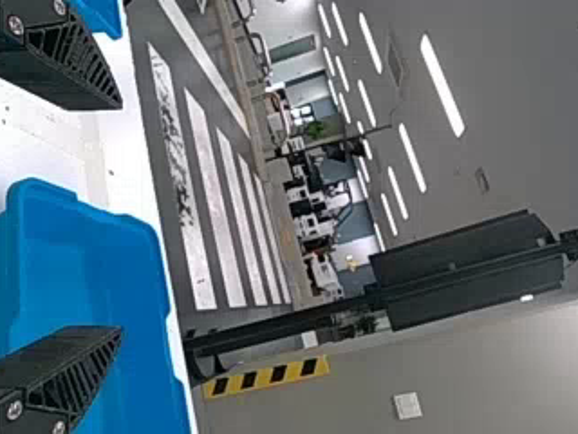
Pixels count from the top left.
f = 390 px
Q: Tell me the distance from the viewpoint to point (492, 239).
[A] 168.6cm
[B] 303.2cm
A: [A]
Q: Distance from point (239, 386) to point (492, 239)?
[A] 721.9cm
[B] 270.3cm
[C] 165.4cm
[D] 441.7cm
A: [C]
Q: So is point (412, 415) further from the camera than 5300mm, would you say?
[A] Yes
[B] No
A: [B]
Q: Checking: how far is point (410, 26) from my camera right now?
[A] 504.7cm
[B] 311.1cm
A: [A]
